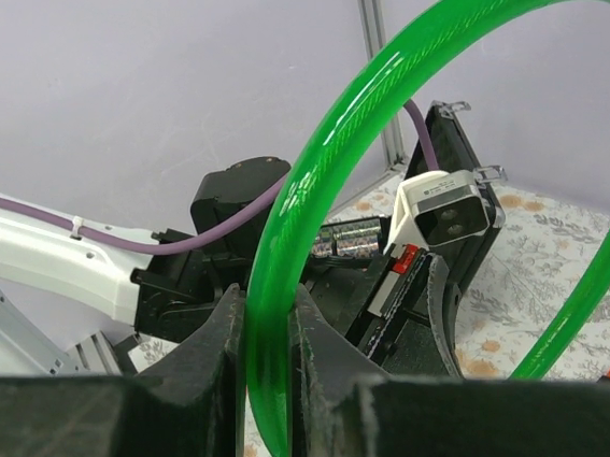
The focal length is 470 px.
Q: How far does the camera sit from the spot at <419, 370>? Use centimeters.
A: 25.9 centimeters.
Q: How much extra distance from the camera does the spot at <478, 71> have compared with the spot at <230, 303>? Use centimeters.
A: 68.6 centimeters.
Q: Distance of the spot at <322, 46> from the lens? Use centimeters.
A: 88.1 centimeters.
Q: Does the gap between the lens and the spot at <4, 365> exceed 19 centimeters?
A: Yep.
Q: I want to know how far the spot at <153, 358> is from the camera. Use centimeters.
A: 72.7 centimeters.
